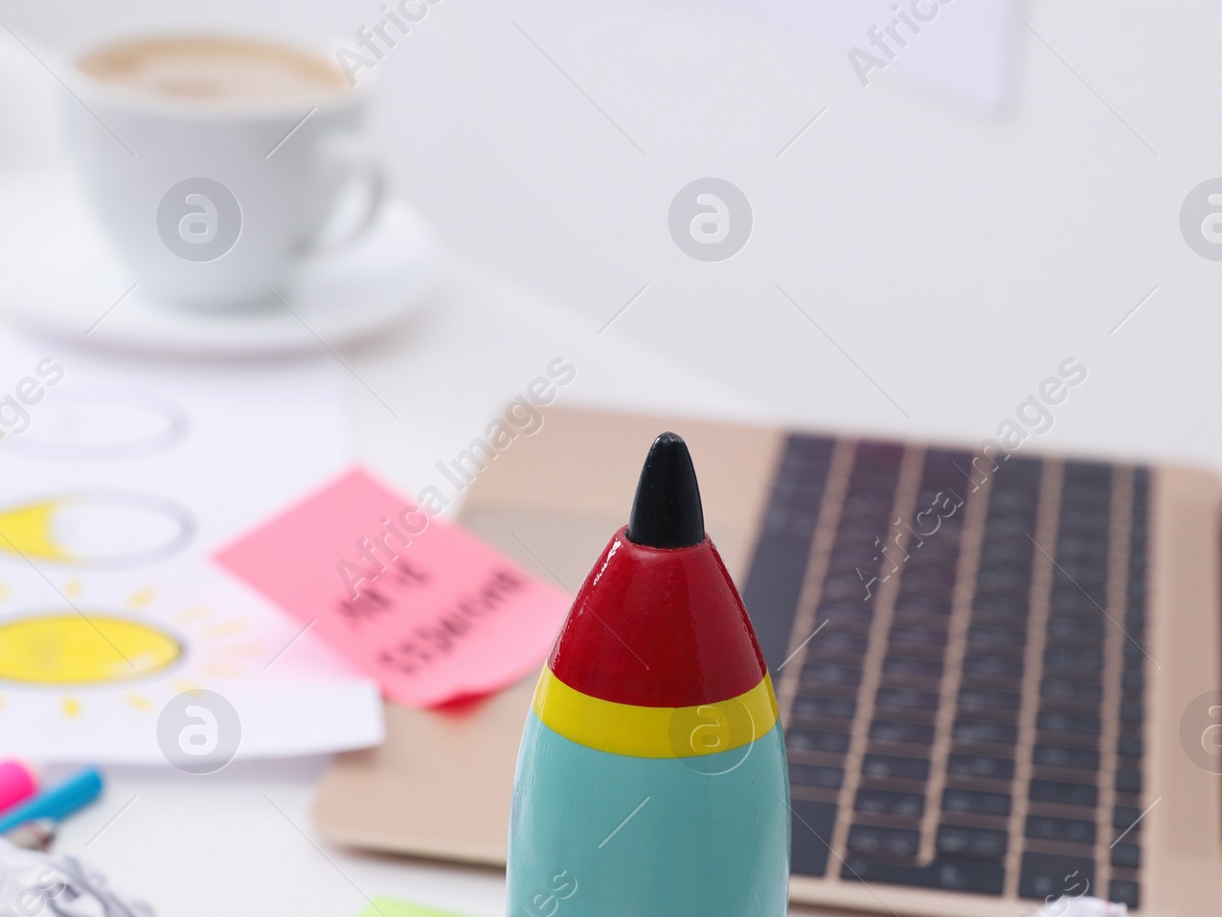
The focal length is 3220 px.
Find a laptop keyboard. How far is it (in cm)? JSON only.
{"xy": [956, 666], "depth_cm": 84.7}
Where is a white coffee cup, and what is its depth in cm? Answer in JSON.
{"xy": [221, 162], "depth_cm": 102.1}
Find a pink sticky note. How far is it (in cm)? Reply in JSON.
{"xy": [400, 594], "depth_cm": 86.7}
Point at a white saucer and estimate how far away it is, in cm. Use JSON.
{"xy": [113, 311], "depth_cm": 104.8}
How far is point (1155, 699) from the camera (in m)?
0.838
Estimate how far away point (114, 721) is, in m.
0.818
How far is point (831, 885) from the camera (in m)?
0.759
